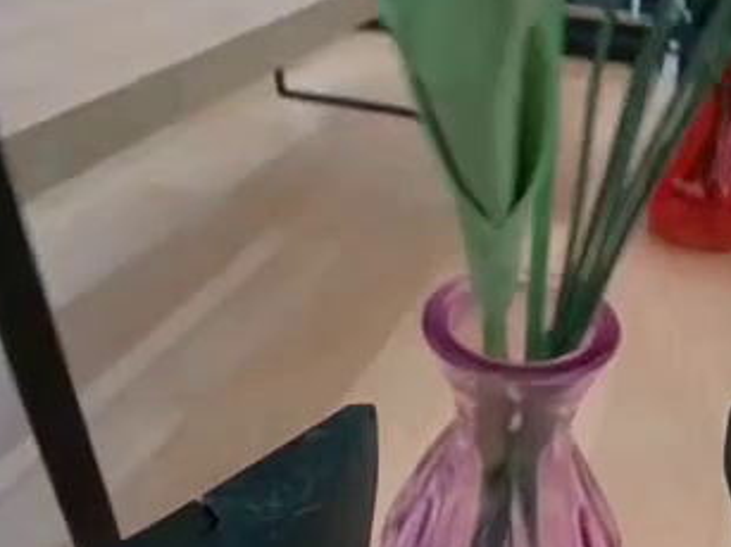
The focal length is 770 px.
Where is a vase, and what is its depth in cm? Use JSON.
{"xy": [503, 514], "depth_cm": 16.3}
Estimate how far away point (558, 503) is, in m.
0.167
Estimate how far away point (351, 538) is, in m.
0.092
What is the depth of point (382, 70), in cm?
62.3
